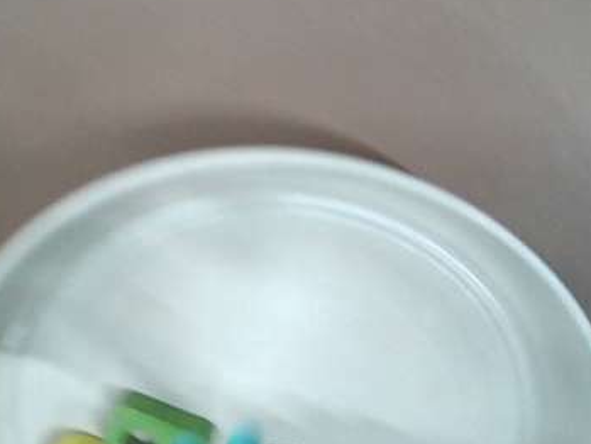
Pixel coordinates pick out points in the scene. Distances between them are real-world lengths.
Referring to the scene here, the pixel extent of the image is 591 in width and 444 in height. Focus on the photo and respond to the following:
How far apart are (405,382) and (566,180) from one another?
7.3cm

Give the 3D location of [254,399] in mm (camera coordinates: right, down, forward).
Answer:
(-13, 55, 202)

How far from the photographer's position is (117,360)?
197 mm

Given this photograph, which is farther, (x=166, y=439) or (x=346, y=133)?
(x=166, y=439)

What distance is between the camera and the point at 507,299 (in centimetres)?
17.9

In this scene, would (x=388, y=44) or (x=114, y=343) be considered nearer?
(x=388, y=44)

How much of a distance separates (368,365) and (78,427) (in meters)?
0.10

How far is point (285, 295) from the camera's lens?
0.19 m

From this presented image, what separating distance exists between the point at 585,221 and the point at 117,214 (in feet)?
0.42

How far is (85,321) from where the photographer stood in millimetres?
191

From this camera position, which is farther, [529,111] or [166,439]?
[166,439]

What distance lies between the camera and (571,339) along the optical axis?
0.18 meters

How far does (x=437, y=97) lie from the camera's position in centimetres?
17.6

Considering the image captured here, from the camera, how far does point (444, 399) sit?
7.83 inches

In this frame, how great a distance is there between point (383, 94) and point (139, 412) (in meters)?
0.12

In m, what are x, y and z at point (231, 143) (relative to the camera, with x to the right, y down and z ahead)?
(-0.018, -0.022, 0.181)

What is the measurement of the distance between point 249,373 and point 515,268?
83 mm

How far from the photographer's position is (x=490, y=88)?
6.88 inches

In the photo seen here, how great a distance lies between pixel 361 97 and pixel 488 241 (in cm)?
5.0

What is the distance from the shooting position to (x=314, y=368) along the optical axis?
19.8 cm

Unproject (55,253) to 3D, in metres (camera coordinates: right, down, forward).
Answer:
(-0.066, 0.009, 0.175)
